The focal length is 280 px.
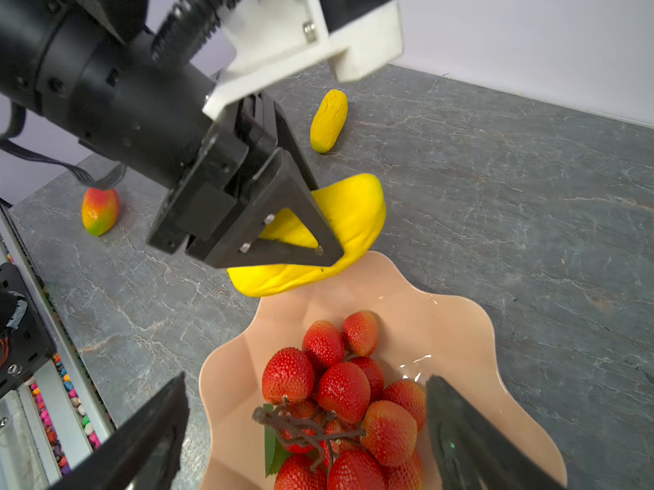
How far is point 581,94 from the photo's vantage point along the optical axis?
0.460 metres

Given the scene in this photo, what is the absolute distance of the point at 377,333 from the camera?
256 millimetres

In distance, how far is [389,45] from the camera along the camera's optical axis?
112 millimetres

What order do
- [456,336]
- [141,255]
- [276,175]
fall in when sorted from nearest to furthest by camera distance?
[276,175], [456,336], [141,255]

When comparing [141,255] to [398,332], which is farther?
[141,255]

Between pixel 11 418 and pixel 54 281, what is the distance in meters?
0.165

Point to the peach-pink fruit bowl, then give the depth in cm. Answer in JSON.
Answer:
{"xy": [453, 323], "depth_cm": 24.8}

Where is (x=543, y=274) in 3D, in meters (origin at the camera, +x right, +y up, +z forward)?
(0.234, -0.029, 0.322)

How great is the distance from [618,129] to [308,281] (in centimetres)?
52.4

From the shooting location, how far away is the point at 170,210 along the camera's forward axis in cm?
11.2

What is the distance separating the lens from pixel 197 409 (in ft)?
0.895

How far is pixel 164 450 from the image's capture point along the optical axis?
0.260ft

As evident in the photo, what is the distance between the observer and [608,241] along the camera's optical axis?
335 mm

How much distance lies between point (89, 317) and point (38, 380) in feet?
0.251

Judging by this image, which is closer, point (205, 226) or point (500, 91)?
point (205, 226)

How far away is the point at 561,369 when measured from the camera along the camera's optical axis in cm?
27.3

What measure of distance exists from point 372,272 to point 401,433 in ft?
0.407

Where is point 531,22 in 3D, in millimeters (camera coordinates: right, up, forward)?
(315, 324, 442)

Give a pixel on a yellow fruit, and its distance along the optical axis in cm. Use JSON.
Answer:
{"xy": [359, 212], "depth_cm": 17.4}
